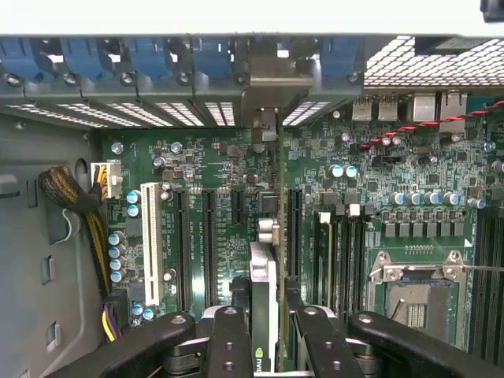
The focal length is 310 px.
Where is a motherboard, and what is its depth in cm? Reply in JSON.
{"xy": [379, 213], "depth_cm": 23.0}
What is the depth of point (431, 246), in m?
0.23
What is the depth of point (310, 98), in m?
0.12
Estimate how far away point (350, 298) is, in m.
0.23
